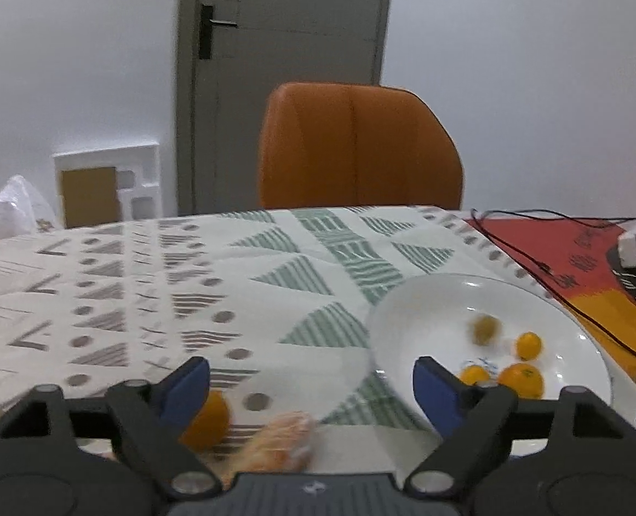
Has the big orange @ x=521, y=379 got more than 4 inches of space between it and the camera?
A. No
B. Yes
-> B
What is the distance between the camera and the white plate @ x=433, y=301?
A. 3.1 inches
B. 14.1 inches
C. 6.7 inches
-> B
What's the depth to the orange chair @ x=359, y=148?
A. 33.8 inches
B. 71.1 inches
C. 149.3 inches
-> A
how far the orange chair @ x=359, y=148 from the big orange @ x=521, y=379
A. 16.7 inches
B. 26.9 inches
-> B
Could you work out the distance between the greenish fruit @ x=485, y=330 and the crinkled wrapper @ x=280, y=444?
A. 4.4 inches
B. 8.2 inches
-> B
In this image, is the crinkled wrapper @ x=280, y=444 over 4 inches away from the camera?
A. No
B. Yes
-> B
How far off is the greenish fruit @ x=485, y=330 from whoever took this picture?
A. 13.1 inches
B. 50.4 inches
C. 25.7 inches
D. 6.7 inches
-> A
